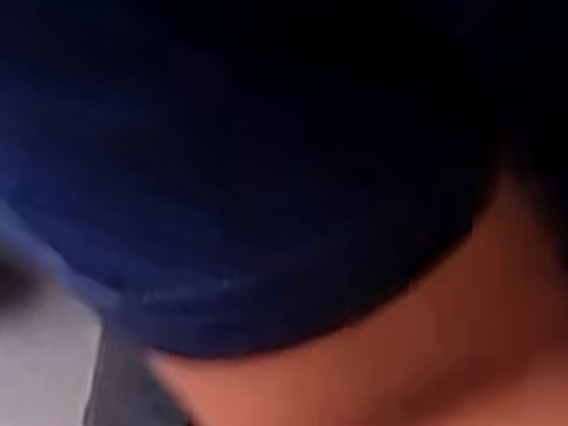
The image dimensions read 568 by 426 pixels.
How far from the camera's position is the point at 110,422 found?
0.55 m

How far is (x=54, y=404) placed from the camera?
1468mm

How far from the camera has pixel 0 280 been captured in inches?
62.37

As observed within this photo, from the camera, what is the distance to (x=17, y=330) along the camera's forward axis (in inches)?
59.66

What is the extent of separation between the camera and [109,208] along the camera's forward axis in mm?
272

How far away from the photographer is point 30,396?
1449 millimetres

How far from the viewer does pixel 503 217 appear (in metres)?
0.28

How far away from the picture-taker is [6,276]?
1583mm
